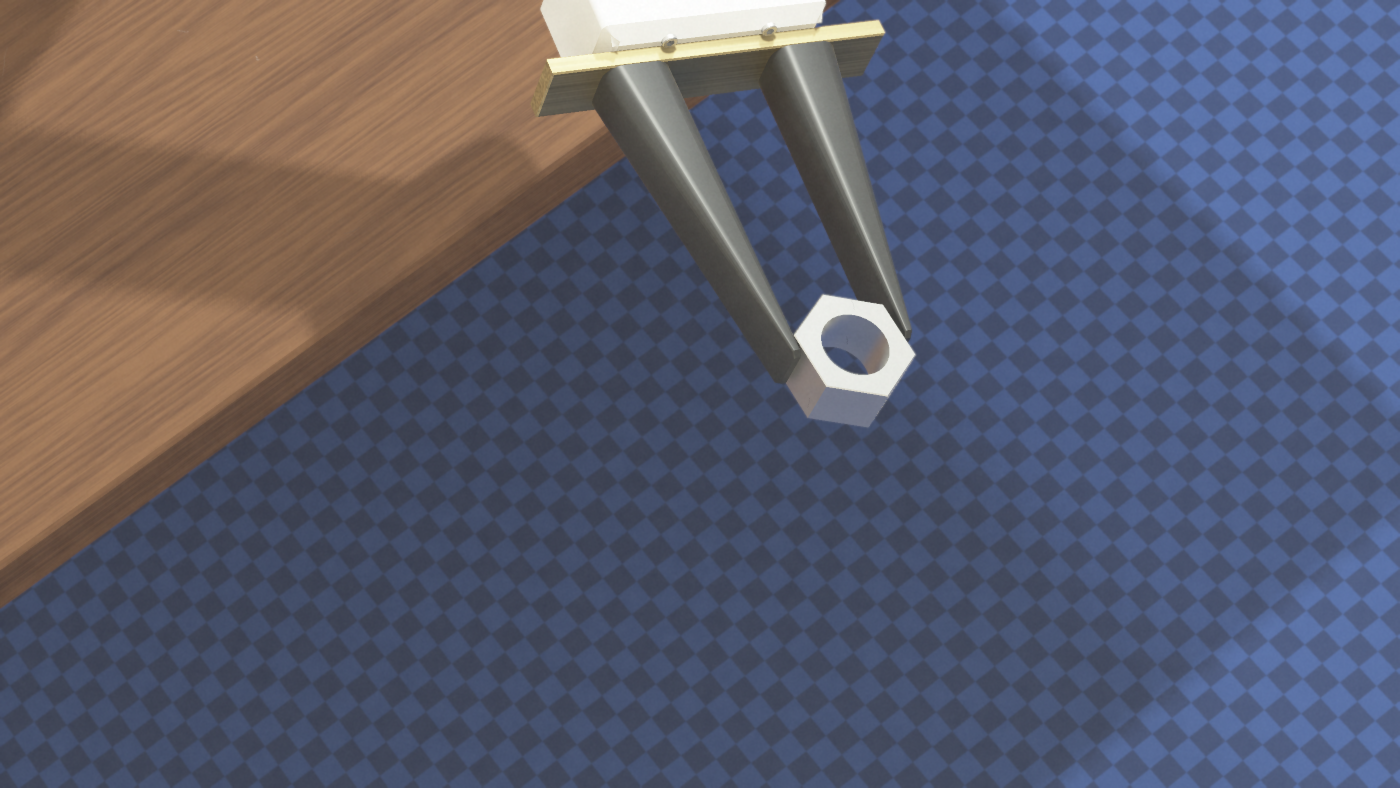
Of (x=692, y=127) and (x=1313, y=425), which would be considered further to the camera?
(x=1313, y=425)

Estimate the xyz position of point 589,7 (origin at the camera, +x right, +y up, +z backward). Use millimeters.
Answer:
(-33, 115, -794)

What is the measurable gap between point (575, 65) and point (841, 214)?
0.090 metres

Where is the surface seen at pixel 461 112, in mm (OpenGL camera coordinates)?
(-94, 111, -1046)

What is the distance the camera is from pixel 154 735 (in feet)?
5.366

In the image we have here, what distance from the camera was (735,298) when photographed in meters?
0.769

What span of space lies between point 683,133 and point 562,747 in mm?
875

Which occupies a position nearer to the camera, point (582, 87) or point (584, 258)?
point (582, 87)

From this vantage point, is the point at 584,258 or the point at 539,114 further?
the point at 584,258

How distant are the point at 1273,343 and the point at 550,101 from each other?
955 mm

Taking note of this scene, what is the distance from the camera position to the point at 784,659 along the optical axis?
161.1 cm

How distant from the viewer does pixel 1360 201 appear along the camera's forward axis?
5.539 feet

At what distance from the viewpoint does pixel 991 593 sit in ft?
5.292

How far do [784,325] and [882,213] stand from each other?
3.197 feet

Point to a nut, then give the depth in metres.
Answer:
(859, 338), 0.774 metres

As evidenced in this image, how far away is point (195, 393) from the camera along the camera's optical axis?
1.010 metres

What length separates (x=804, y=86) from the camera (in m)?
0.807

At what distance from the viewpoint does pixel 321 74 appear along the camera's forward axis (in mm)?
1060
